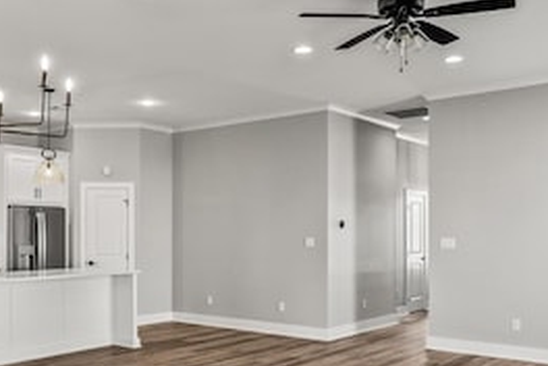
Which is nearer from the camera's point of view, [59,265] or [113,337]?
[113,337]

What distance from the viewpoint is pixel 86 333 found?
6631 millimetres

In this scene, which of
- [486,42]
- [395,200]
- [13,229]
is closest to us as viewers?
[486,42]

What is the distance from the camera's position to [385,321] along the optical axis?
895cm

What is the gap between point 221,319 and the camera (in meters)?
8.66

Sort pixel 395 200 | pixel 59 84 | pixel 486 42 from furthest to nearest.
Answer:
pixel 395 200, pixel 59 84, pixel 486 42

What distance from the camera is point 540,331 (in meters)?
6.52

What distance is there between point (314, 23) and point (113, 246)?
4.96 metres

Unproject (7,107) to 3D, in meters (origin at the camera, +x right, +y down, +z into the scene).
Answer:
(-3.29, -0.92, 7.64)

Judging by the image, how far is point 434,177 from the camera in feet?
24.0

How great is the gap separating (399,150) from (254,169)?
8.96ft

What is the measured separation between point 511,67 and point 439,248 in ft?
6.65

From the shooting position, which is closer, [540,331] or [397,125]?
[540,331]

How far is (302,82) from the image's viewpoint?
6.76 metres

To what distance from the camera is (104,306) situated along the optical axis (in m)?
6.90

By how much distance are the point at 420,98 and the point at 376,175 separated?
5.38 ft

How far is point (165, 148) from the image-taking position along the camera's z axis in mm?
9256

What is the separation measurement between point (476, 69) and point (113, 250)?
5.11 m

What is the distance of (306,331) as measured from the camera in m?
7.87

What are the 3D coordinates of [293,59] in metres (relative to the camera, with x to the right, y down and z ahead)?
(0.15, -1.08, 5.87)

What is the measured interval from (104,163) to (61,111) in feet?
3.19

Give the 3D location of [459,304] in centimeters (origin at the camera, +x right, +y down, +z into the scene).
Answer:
(196, 132, 702)

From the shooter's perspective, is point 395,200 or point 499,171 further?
point 395,200
